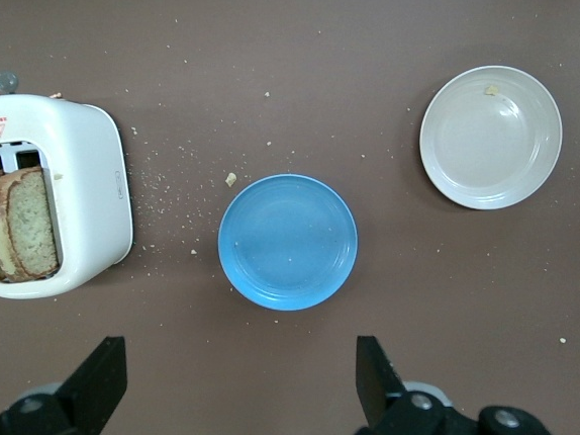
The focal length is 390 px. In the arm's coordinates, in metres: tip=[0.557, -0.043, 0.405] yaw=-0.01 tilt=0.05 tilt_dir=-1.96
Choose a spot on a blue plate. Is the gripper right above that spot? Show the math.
Blue plate: pixel (287, 232)
Where the gripper would land: (265, 201)
Gap right in the picture ≈ 0.030 m
Gap up in the picture ≈ -0.046 m
Picture right, in the arm's axes = (cos(yaw), sin(yaw)) = (cos(-0.01), sin(-0.01)) = (1.000, -0.010)
Picture up, in the arm's axes = (-sin(yaw), cos(yaw)) = (0.010, 1.000)
Move = gap right * picture right + gap up * picture up = 0.030 * (1.000, -0.010) + (-0.046) * (0.010, 1.000) = (0.030, -0.046) m
Target = tip + move = (0.557, -0.043) + (0.030, -0.046) = (0.587, -0.089) m
Length of the move = sqrt(0.030^2 + (-0.046)^2) = 0.055 m
Lined up (within 0.02 m)? 0.055 >= 0.02, so no
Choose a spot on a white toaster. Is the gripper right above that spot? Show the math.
White toaster: pixel (11, 132)
Where the gripper would land: (265, 201)
Gap right in the picture ≈ -0.260 m
Gap up in the picture ≈ 0.100 m
Picture right, in the arm's axes = (cos(yaw), sin(yaw)) = (cos(-0.01), sin(-0.01)) = (1.000, -0.010)
Picture up, in the arm's axes = (-sin(yaw), cos(yaw)) = (0.010, 1.000)
Move = gap right * picture right + gap up * picture up = -0.260 * (1.000, -0.010) + 0.100 * (0.010, 1.000) = (-0.259, 0.103) m
Target = tip + move = (0.557, -0.043) + (-0.259, 0.103) = (0.298, 0.060) m
Length of the move = sqrt((-0.259)^2 + 0.103^2) = 0.279 m
Lined up (within 0.02 m)? 0.279 >= 0.02, so no
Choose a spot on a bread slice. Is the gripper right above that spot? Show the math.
Bread slice: pixel (19, 227)
Where the gripper would land: (265, 201)
Gap right in the picture ≈ -0.230 m
Gap up in the picture ≈ 0.009 m (as if seen from straight overhead; perspective puts the point's pixel below the landing spot)
Picture right, in the arm's axes = (cos(yaw), sin(yaw)) = (cos(-0.01), sin(-0.01)) = (1.000, -0.010)
Picture up, in the arm's axes = (-sin(yaw), cos(yaw)) = (0.010, 1.000)
Move = gap right * picture right + gap up * picture up = -0.230 * (1.000, -0.010) + 0.009 * (0.010, 1.000) = (-0.230, 0.011) m
Target = tip + move = (0.557, -0.043) + (-0.230, 0.011) = (0.327, -0.032) m
Length of the move = sqrt((-0.230)^2 + 0.011^2) = 0.230 m
Lined up (within 0.02 m)? 0.230 >= 0.02, so no
